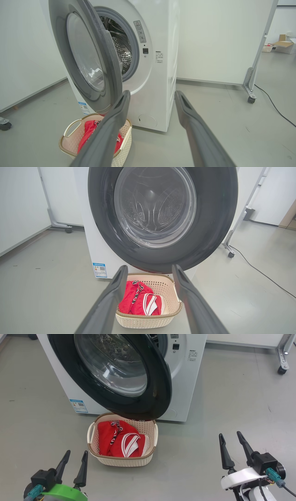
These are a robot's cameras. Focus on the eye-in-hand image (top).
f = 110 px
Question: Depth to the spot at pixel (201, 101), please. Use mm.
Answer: Its depth is about 964 millimetres.

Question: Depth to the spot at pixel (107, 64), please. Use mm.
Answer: Its depth is about 296 millimetres.

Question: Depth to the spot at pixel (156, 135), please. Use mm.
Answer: Its depth is about 700 millimetres.

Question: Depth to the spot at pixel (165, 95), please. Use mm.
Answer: Its depth is about 549 millimetres.

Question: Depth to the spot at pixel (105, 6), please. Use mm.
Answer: Its depth is about 425 millimetres.

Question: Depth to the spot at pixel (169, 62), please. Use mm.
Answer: Its depth is about 489 millimetres.

